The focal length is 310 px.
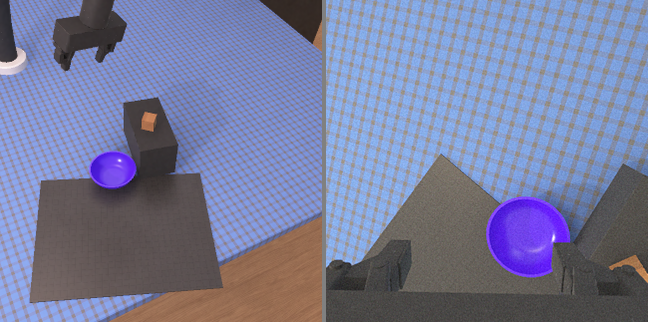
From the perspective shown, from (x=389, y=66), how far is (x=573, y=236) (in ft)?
1.011

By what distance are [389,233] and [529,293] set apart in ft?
0.644

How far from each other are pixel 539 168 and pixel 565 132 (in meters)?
0.051

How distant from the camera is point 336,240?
43.9cm

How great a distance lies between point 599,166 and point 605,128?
0.138 feet

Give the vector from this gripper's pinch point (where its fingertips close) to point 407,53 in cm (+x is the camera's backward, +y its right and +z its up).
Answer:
(-25.3, -9.8, 17.4)

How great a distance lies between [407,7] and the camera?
0.380 meters

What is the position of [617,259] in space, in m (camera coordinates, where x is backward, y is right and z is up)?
(-0.269, 0.111, -0.084)

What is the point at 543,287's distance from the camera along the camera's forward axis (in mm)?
376

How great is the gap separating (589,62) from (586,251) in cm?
19.8

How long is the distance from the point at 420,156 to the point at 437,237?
10.8 cm

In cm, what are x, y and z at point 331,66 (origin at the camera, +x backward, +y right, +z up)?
(-41.2, -21.0, 12.7)

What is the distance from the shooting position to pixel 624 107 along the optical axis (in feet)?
1.108

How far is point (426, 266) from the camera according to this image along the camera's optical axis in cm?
40.8

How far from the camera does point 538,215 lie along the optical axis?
1.194 feet

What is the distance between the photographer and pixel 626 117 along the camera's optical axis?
338 millimetres

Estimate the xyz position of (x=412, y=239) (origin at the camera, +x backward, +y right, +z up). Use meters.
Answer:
(-0.409, -0.099, -0.104)

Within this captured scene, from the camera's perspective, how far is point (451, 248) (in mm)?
398

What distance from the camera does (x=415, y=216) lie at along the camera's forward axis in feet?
1.327
